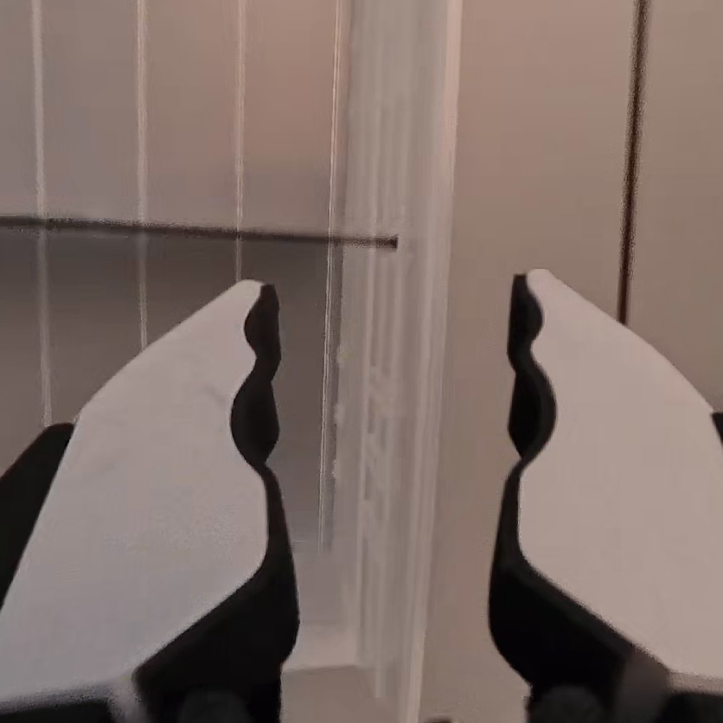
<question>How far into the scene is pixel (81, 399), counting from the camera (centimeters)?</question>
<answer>27.2 cm.</answer>
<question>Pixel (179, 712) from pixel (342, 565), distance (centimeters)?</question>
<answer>22.6 cm.</answer>
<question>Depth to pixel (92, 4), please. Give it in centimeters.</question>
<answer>24.4 cm.</answer>
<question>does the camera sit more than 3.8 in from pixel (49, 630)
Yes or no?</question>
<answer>No.</answer>
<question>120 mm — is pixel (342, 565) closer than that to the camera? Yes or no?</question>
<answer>No.</answer>
